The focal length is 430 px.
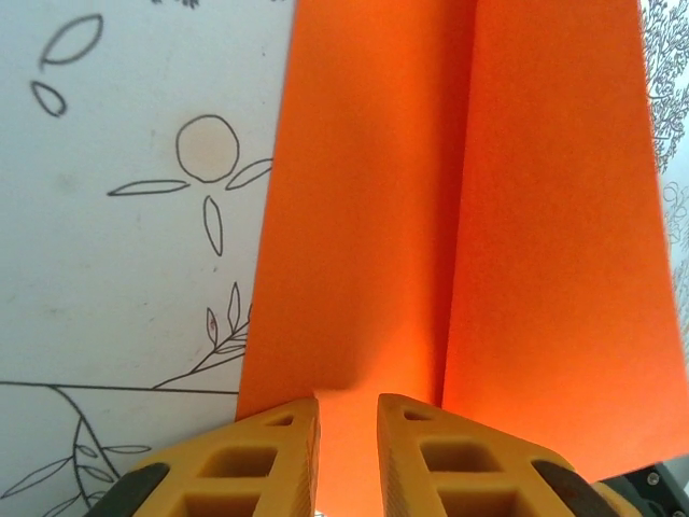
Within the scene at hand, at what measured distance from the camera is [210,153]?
0.059m

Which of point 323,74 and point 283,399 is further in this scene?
point 283,399

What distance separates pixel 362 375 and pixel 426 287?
2.5cm

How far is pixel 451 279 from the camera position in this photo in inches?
4.13

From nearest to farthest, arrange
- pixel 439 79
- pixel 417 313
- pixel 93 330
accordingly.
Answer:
1. pixel 93 330
2. pixel 439 79
3. pixel 417 313

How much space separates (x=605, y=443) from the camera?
0.106 meters

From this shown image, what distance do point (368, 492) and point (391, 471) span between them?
2.22 inches

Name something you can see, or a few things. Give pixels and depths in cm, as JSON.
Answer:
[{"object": "orange paper", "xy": [452, 215], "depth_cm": 9.7}]

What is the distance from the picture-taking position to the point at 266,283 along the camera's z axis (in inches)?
2.89

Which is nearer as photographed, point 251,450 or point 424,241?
point 251,450

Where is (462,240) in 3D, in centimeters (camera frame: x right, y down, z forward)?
(2.9, -0.4, 9.9)

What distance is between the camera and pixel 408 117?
7.9 cm

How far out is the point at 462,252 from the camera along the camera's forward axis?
0.100 metres

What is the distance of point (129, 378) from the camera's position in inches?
2.55

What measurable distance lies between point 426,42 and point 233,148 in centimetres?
4.1

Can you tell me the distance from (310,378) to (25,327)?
0.167 ft

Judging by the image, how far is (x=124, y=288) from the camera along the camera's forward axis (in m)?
0.059

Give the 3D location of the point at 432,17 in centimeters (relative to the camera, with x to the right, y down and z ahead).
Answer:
(1.6, -4.3, 7.4)
